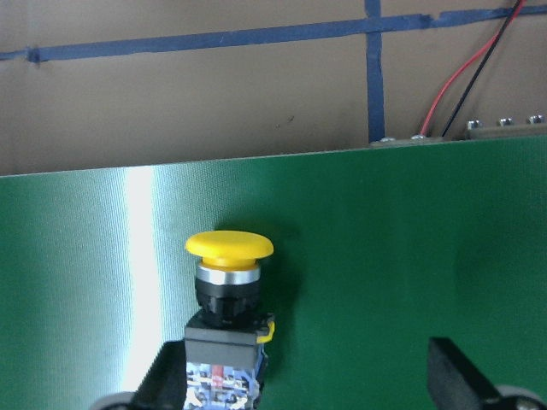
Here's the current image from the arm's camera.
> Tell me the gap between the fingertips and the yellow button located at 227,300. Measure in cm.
4 cm.
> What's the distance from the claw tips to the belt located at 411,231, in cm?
8 cm.
